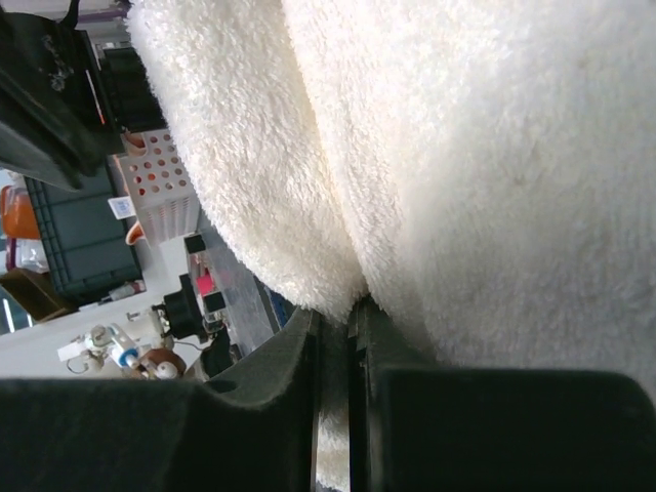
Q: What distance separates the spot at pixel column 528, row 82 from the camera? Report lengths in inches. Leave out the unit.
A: 2.7
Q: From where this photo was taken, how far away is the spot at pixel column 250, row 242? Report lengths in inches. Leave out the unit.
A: 5.0
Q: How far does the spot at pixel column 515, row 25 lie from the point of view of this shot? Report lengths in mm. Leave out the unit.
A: 68
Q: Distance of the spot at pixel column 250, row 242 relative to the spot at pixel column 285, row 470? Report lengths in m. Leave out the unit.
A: 0.074
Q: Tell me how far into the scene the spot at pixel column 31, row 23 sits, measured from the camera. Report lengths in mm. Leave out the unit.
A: 296
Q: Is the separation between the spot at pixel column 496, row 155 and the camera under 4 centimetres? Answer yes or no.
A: no
